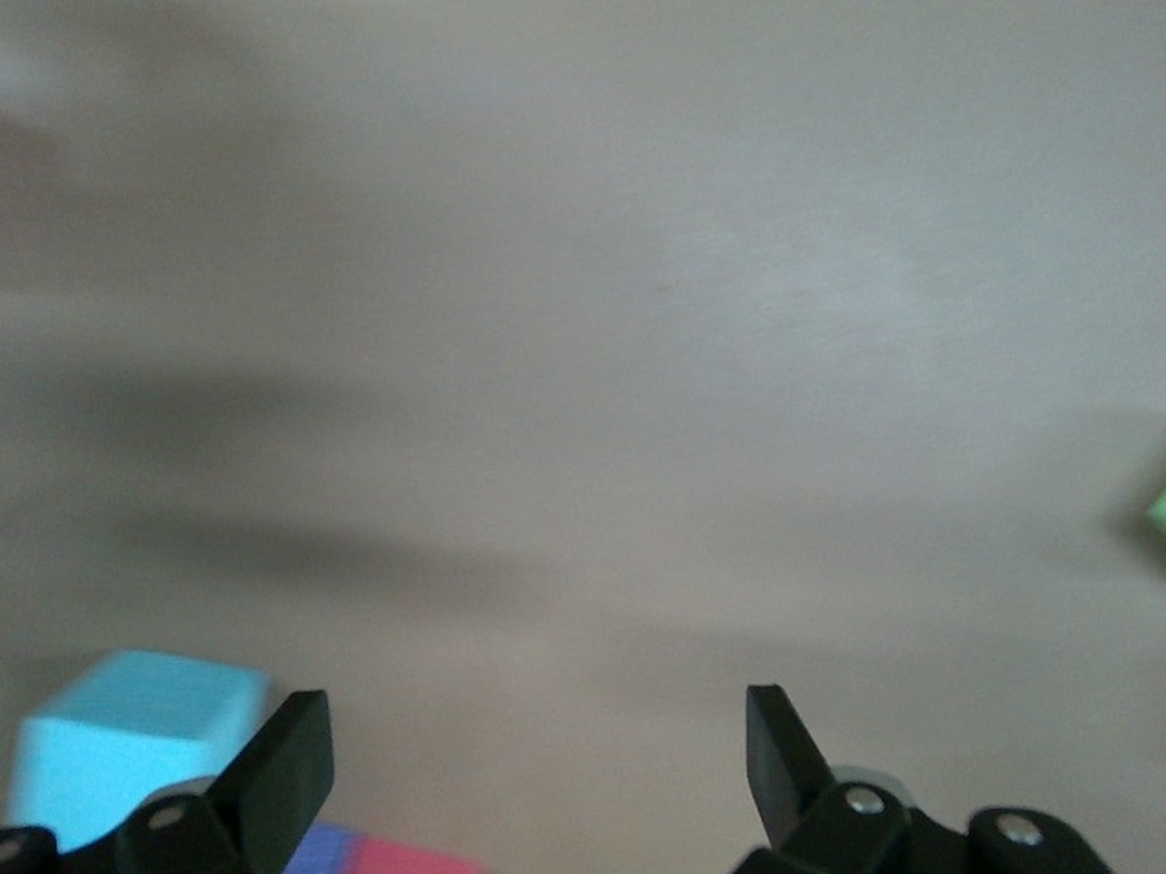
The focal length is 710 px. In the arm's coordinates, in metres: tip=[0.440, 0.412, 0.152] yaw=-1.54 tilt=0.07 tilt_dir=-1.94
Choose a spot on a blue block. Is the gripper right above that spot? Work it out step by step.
Blue block: pixel (152, 720)
Where the gripper would land: (539, 524)
Offset right in the picture: about -0.152 m
Offset up in the picture: about -0.061 m
Picture right, in the arm's axes = (cos(yaw), sin(yaw)) = (cos(-1.54), sin(-1.54)) = (0.031, -1.000)
Picture up, in the arm's axes = (-sin(yaw), cos(yaw)) = (1.000, 0.031)
Move = offset right * picture right + offset up * picture up = -0.152 * (0.031, -1.000) + (-0.061) * (1.000, 0.031) = (-0.066, 0.150) m
Goal = tip + move = (0.440, 0.412) + (-0.066, 0.150) = (0.374, 0.562) m
Length of the move = sqrt((-0.066)^2 + 0.150^2) = 0.164 m
Lined up (within 0.02 m)? 0.164 >= 0.02, so no
